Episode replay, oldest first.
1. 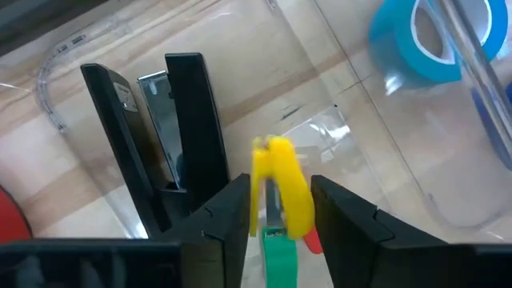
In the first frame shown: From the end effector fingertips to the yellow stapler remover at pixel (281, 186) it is 0.7 inches.
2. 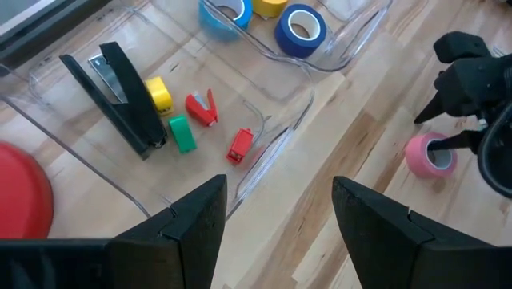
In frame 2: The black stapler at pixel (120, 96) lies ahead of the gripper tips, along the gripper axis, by 6.3 inches.
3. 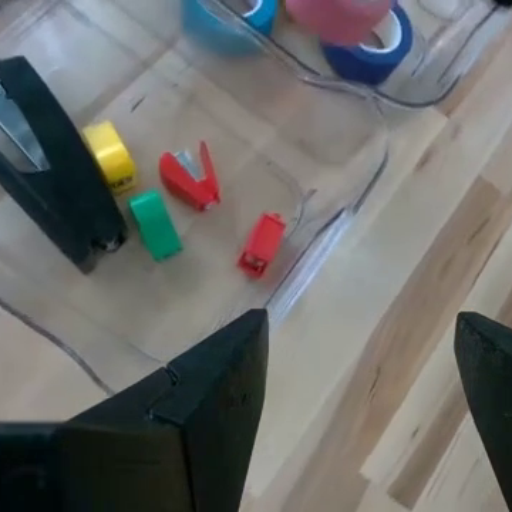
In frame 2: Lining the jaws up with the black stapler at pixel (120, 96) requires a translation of 5.8 inches left and 0.6 inches up.
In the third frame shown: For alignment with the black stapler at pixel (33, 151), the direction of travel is left.
